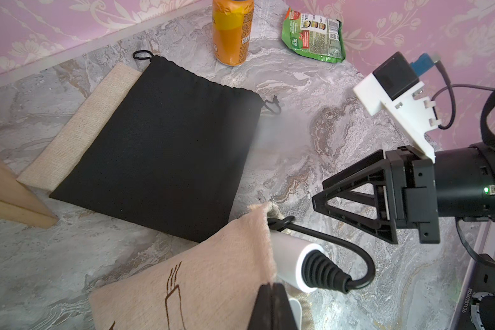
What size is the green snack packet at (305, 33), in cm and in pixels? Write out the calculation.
True size ≈ 14.1 cm
Edge pixels: (282, 28), (343, 43)
Apparent size = √((343 − 282)² + (43 − 28)²) = 63 px
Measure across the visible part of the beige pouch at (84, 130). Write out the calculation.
True size ≈ 4.7 cm
Edge pixels: (70, 118), (94, 139)
Apparent size = √((94 − 70)² + (139 − 118)²) = 32 px
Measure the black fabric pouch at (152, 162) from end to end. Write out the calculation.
True size ≈ 24.3 cm
Edge pixels: (134, 222), (183, 68)
Apparent size = √((183 − 134)² + (222 − 68)²) = 162 px
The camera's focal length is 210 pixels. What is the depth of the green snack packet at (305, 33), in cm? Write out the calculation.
Depth = focal length × true size / apparent size = 210 × 14.1 / 63 = 47.0 cm
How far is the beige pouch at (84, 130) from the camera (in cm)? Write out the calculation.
Depth = focal length × true size / apparent size = 210 × 4.7 / 32 = 30.8 cm
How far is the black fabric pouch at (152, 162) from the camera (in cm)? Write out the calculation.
Depth = focal length × true size / apparent size = 210 × 24.3 / 162 = 31.5 cm
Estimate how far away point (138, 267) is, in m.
0.265
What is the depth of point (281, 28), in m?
0.492
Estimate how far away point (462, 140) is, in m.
0.507
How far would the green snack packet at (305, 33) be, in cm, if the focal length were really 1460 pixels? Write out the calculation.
Depth = focal length × true size / apparent size = 1460 × 14.1 / 63 = 326.8 cm
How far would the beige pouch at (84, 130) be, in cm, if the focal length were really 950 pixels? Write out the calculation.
Depth = focal length × true size / apparent size = 950 × 4.7 / 32 = 139.5 cm
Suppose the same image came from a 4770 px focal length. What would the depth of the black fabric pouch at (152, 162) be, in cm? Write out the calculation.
Depth = focal length × true size / apparent size = 4770 × 24.3 / 162 = 715.5 cm
